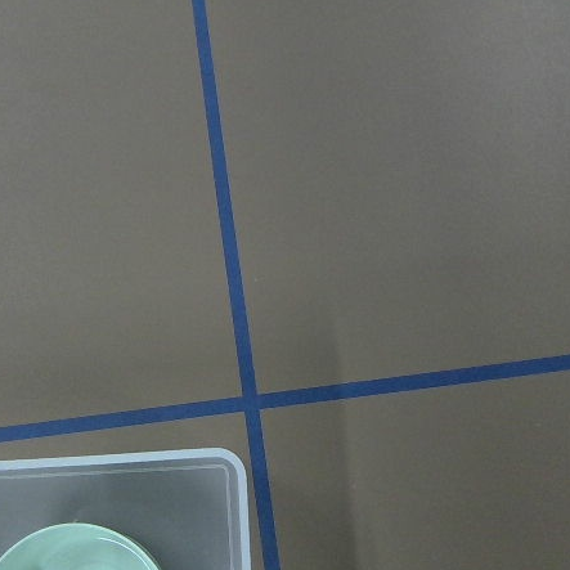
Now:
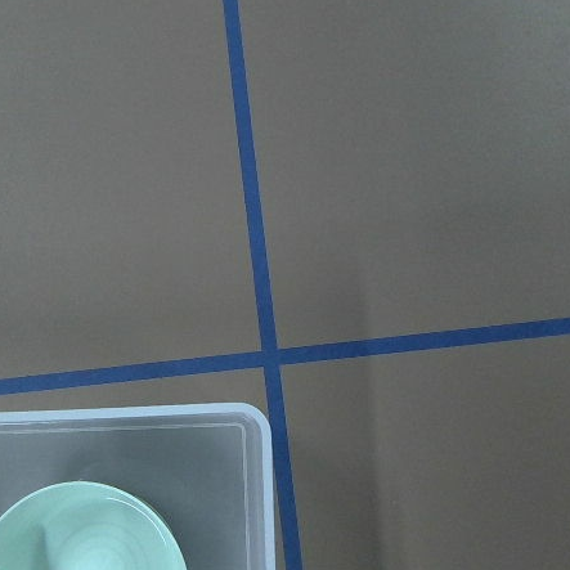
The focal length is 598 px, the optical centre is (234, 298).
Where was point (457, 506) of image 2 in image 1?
[426, 539]
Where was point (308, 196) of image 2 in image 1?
[282, 252]
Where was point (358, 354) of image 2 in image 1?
[331, 398]
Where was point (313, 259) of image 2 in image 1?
[288, 310]
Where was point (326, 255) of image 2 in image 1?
[299, 306]
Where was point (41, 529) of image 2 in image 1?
[38, 569]
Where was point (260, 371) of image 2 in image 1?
[241, 415]
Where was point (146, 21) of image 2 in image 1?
[132, 96]
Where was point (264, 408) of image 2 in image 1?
[244, 452]
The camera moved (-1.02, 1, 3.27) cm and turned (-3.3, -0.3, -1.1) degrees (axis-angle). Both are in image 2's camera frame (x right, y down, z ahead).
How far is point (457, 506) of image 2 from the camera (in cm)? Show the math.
Match in image 1: (426, 539)
Lens distortion: small
Without the rotation = (426, 539) rotated by (3.3, 0.3, 1.1) degrees = (421, 504)
Disparity in x = 421 - 457 = -36 px
Pixels from centre = 421 - 234 = 187 px
Depth = (focal length * move right - pixels from centre * move ahead) / disparity = (598 * (-1.02) - 187 * 3.27) / (-36) = (-609.96 - 611.49) / (-36) = -1221.45 / (-36) = 33.9 cm
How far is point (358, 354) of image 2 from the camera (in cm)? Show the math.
Match in image 1: (331, 398)
Lens distortion: small
Without the rotation = (331, 398) rotated by (3.3, 0.3, 1.1) degrees = (332, 365)
Disparity in x = 332 - 358 = -26 px
Pixels from centre = 332 - 234 = 98 px
Depth = (focal length * move right - pixels from centre * move ahead) / disparity = (598 * (-1.02) - 98 * 3.27) / (-26) = (-609.96 - 320.46) / (-26) = -930.42 / (-26) = 35.8 cm
